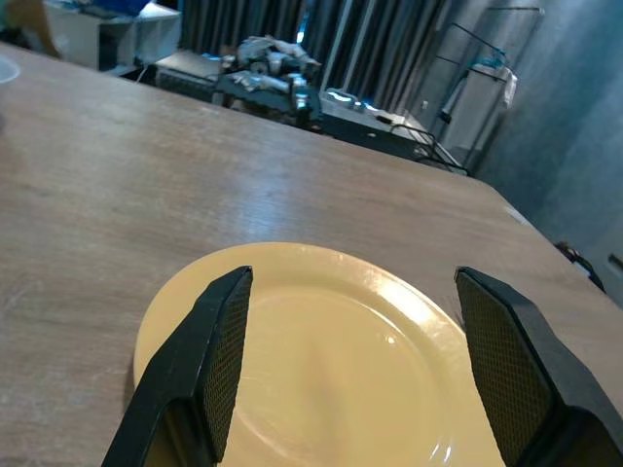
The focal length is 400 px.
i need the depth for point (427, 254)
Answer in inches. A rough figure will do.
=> 16
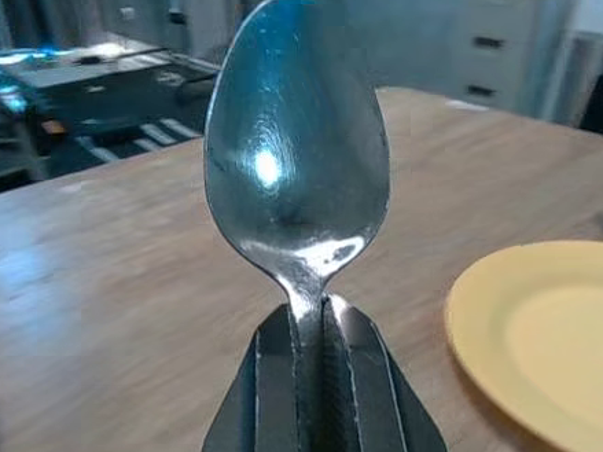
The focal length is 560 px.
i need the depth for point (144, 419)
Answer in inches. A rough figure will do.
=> 11
